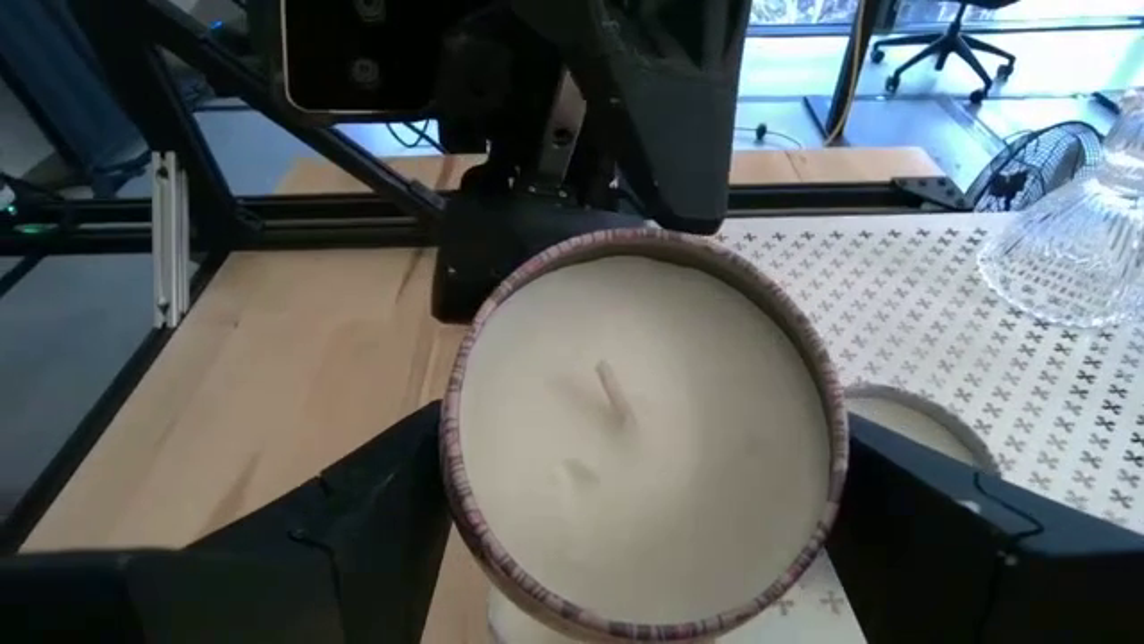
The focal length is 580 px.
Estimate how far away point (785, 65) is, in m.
3.036
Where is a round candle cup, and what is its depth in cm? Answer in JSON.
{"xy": [646, 439], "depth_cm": 8.5}
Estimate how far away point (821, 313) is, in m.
0.274
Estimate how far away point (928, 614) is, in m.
0.071
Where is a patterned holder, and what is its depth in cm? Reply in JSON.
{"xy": [669, 247], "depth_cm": 9.3}
